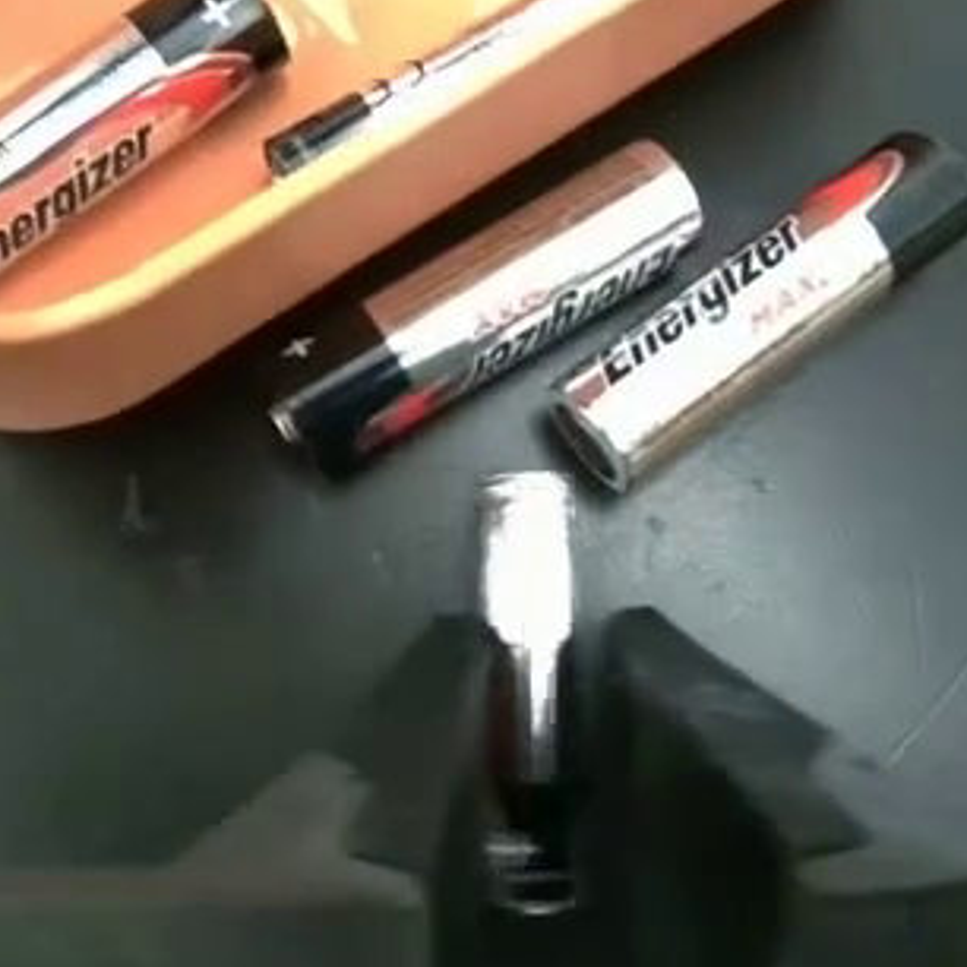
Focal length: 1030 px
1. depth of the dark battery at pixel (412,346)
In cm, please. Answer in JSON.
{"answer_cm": 11.0}
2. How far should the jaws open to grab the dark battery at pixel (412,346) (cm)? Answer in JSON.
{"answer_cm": 1.4}
